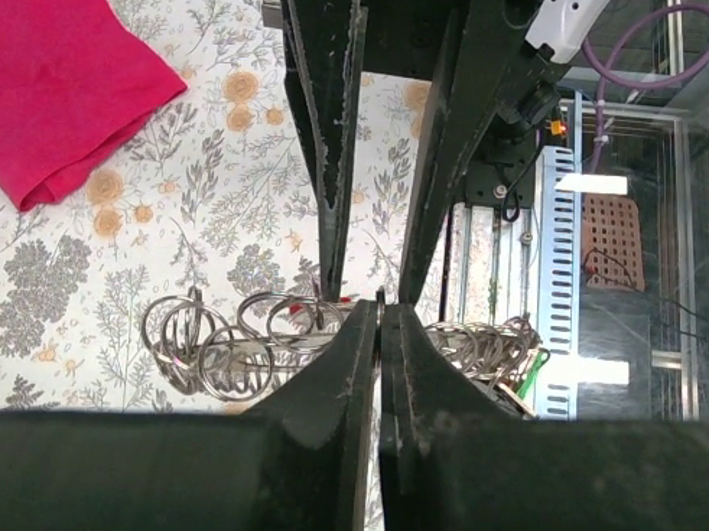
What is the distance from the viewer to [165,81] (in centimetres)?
62.3

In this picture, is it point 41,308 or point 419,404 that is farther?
point 41,308

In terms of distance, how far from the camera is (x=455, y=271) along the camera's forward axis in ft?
1.827

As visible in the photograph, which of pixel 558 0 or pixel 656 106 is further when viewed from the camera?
pixel 656 106

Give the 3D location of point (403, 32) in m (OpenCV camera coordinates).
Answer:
(0.014, -0.067, 0.159)

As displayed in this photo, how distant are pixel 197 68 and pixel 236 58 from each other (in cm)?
4.5

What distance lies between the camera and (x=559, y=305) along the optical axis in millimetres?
539

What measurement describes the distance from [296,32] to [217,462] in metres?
0.109

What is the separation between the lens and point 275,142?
23.93 inches

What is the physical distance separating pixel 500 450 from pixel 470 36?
0.349 feet

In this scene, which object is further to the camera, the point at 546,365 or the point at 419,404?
the point at 546,365

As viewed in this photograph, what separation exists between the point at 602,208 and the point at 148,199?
0.475 metres

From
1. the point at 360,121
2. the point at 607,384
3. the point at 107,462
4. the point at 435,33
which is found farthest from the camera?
the point at 360,121

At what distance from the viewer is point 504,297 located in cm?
54.5

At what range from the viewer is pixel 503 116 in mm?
480

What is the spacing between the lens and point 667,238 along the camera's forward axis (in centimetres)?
54.7

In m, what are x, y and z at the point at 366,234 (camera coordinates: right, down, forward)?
(0.012, -0.032, 0.574)

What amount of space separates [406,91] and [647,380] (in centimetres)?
38.4

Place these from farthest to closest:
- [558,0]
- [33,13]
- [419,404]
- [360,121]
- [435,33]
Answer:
[33,13] → [360,121] → [558,0] → [435,33] → [419,404]

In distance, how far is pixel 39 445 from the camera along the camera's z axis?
0.034 m

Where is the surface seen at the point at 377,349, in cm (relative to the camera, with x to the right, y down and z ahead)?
(0.5, 1.7, 11.2)

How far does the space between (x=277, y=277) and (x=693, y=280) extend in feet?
1.358

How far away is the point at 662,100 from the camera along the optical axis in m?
0.588
